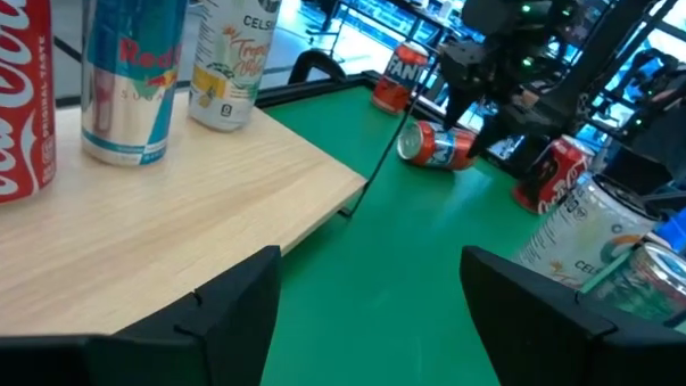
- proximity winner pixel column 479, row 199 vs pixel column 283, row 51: Pixel column 479, row 199
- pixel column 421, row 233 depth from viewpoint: 43.8 cm
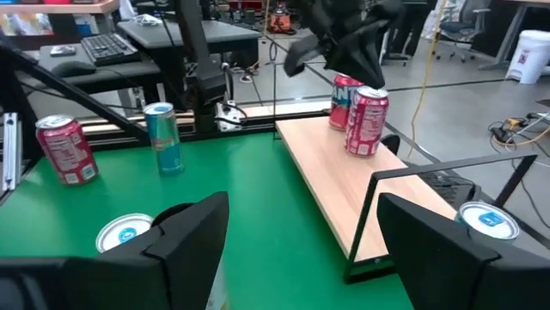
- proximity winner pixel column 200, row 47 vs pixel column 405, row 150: Pixel column 200, row 47
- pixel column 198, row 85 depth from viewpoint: 60.2 cm
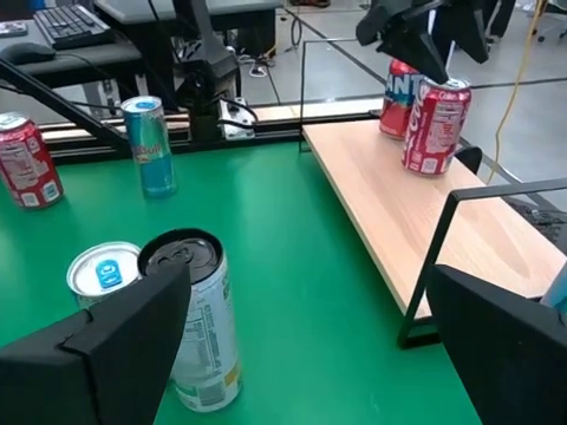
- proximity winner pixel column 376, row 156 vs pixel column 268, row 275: Pixel column 268, row 275
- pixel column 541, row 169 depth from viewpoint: 228.8 cm
